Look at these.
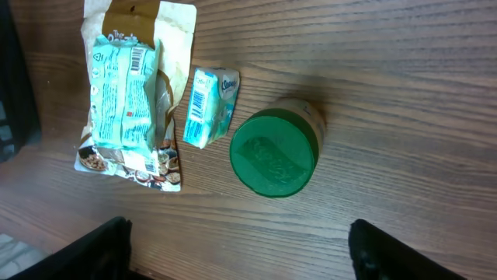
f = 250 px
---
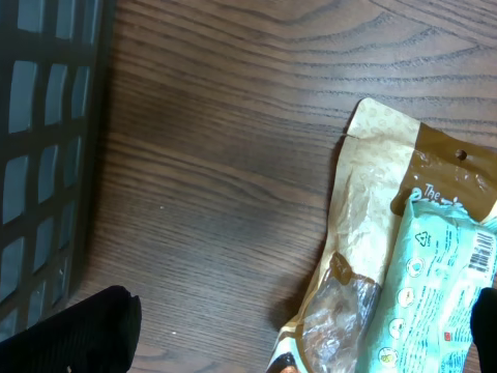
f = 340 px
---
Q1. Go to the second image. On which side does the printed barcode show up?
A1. Right

